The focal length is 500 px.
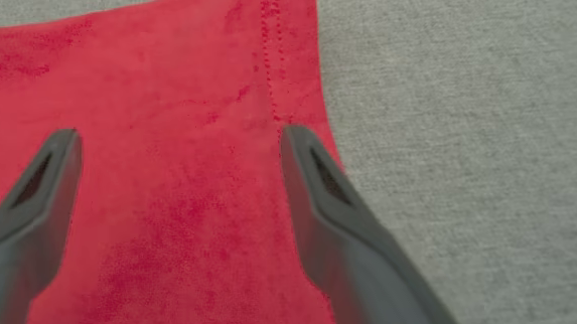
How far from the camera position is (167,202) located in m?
0.13

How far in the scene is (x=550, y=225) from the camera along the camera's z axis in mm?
145

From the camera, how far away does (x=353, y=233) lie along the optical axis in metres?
0.08

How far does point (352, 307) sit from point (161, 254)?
0.06 m

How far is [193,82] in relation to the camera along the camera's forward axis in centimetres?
15.8

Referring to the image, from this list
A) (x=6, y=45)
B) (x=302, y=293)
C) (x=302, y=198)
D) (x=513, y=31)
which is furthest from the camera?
(x=513, y=31)

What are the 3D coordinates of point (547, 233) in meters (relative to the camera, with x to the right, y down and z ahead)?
(0.062, 0.017, 0.144)

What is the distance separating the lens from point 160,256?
122 mm

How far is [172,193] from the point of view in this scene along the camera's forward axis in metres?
0.13

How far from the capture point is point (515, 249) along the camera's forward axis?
141mm

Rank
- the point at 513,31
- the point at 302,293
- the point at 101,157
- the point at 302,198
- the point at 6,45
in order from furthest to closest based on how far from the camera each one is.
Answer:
the point at 513,31 > the point at 6,45 > the point at 101,157 > the point at 302,293 > the point at 302,198

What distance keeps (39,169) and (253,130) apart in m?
0.07

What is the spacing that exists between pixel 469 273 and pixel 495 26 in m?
0.10

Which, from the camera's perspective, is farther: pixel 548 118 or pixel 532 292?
pixel 548 118

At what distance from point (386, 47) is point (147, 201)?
105 millimetres

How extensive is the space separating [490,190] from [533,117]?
33mm

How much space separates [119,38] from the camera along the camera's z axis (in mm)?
174

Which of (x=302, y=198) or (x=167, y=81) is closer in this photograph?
(x=302, y=198)

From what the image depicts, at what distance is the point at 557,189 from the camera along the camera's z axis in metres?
0.15

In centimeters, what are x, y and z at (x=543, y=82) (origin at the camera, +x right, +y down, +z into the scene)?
(7.8, -2.6, 17.8)

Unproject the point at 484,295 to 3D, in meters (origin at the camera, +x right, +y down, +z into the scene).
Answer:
(0.044, 0.030, 0.133)

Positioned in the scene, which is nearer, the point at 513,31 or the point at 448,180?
the point at 448,180

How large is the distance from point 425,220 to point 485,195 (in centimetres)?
1.9
